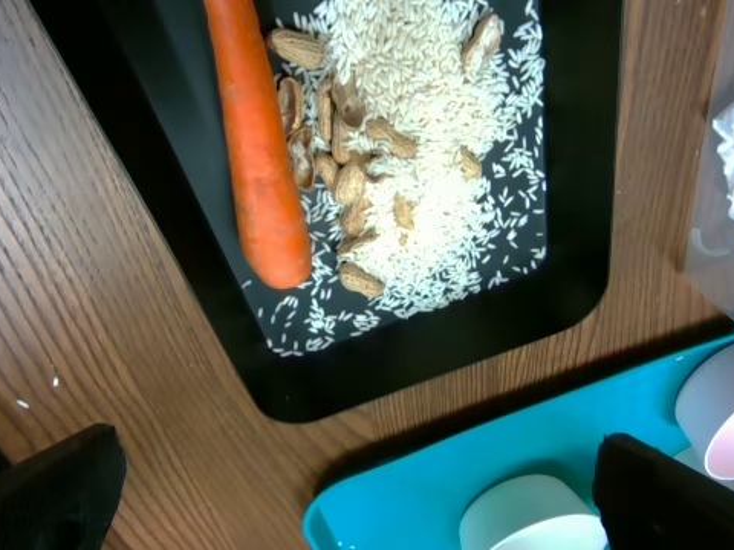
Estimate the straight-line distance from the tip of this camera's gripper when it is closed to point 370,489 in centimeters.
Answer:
29.3

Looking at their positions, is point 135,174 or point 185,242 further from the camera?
point 185,242

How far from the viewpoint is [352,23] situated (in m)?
0.191

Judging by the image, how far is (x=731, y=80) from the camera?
24.8cm

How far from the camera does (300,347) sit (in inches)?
10.84

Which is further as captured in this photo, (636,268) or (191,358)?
(636,268)

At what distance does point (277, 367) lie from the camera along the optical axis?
10.77 inches

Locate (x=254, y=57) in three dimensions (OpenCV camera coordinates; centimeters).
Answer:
(-4.1, -7.9, 17.8)

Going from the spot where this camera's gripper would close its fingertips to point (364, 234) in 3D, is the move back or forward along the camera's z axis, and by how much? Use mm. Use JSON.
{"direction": "forward", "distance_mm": 142}

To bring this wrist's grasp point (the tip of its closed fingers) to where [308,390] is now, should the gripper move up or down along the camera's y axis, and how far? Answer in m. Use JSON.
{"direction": "down", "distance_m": 0.028}

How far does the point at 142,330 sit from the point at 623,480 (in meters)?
0.227

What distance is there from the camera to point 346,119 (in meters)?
0.201

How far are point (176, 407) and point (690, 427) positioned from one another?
36.8cm

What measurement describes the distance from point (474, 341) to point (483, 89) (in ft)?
0.424

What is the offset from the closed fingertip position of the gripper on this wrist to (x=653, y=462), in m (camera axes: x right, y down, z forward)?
(0.048, -0.004, -0.016)

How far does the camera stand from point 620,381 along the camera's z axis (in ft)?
1.198

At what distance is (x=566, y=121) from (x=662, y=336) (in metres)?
0.209

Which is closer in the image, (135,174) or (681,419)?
(135,174)

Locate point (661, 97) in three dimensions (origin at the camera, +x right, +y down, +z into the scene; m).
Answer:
(0.148, -0.090, 0.249)

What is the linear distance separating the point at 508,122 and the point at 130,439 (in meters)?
0.269

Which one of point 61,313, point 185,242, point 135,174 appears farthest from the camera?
point 61,313

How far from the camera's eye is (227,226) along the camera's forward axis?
22.5 cm

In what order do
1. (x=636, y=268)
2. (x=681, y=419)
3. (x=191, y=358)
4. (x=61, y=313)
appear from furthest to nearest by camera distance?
(x=681, y=419) > (x=636, y=268) > (x=191, y=358) > (x=61, y=313)

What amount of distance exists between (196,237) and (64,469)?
150 mm

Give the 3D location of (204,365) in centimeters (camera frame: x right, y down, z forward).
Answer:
(-8.9, 5.0, 27.1)

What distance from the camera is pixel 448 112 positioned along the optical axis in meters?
0.216

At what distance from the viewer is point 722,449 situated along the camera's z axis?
1.203ft
